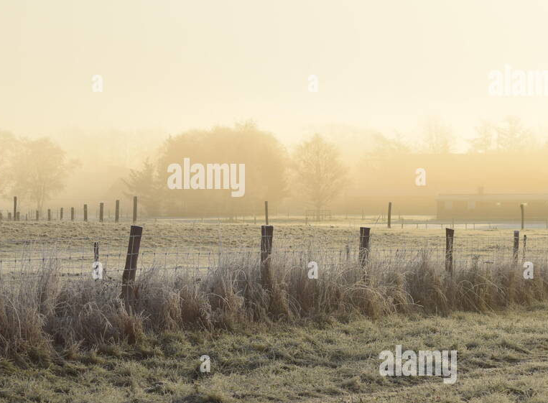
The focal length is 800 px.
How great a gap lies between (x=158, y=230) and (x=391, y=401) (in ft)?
135

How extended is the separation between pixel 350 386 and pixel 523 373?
2.30 metres

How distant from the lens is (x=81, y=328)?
978 centimetres

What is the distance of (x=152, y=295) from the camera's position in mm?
10836

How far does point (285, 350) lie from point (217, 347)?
886 millimetres

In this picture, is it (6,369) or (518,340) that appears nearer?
(6,369)

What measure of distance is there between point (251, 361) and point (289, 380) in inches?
35.3

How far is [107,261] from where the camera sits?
26.1 metres

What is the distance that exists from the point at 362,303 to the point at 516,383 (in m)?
4.39

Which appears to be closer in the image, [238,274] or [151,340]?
[151,340]

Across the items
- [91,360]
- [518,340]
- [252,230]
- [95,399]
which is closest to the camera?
[95,399]

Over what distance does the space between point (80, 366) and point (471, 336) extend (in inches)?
230

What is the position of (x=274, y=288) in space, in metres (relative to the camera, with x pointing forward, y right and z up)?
(12.22, 0.00, -1.33)

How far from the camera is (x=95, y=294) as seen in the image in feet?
34.1

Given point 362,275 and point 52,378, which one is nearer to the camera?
point 52,378

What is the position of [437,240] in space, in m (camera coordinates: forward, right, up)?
(44.23, 8.83, -2.11)

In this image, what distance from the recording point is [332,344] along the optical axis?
11.0 m

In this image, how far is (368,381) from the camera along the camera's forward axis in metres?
9.14

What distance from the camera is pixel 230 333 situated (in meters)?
11.0

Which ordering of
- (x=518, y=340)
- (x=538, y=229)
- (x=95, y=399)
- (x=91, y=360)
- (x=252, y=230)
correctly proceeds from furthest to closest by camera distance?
(x=538, y=229)
(x=252, y=230)
(x=518, y=340)
(x=91, y=360)
(x=95, y=399)

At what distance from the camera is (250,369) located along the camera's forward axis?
31.3 ft

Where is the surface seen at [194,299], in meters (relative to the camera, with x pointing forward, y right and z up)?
(11.13, -1.11, -1.37)

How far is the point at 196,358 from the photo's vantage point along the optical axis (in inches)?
386
